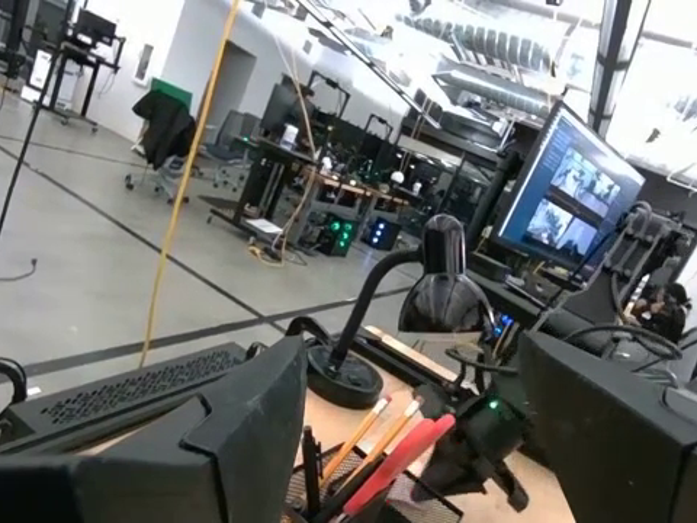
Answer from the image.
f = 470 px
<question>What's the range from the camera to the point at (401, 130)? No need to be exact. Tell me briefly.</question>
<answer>About 513 centimetres.</answer>
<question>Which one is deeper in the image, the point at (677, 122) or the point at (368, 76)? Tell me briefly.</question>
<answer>The point at (368, 76) is further.</answer>
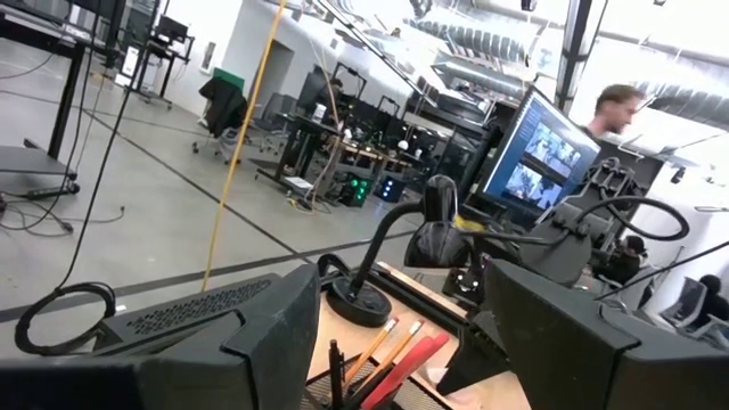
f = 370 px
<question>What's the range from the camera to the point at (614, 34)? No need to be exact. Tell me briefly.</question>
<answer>About 341 centimetres.</answer>
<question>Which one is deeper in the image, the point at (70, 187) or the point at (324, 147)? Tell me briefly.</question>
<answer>The point at (324, 147) is further.</answer>
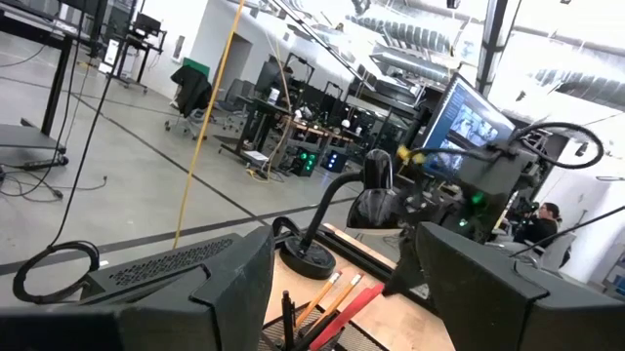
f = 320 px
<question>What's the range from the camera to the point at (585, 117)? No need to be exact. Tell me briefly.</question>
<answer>About 390 centimetres.</answer>
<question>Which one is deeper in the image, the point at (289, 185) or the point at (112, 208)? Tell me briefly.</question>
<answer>The point at (289, 185) is further.</answer>
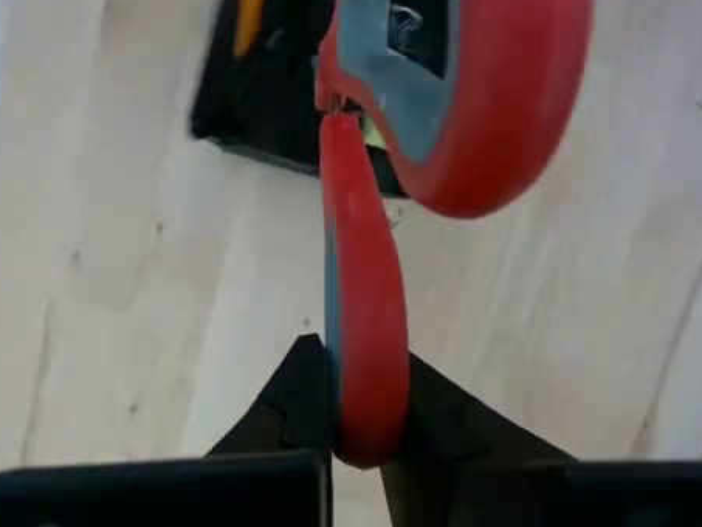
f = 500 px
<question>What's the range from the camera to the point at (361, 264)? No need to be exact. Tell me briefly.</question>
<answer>About 8 centimetres.</answer>
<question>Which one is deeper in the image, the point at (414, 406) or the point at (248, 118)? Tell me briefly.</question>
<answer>The point at (248, 118) is further.</answer>
